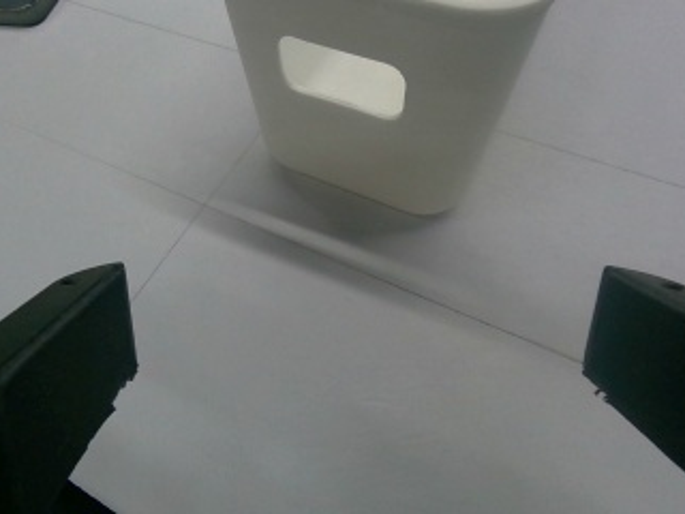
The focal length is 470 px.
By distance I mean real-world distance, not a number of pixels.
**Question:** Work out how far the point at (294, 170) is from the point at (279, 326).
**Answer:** Roughly 73 millimeters.

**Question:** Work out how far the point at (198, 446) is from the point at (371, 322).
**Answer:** Roughly 74 millimeters.

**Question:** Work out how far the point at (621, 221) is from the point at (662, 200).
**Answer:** Roughly 23 millimeters.

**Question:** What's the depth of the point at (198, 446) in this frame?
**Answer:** Around 151 millimeters.

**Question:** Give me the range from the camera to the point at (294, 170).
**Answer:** Estimated at 206 millimeters.

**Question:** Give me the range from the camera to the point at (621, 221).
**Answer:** 198 millimeters or so.

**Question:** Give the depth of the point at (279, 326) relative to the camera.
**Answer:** Maybe 171 millimeters.

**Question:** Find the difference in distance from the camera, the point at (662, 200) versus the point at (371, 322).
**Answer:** 30 millimeters, approximately.

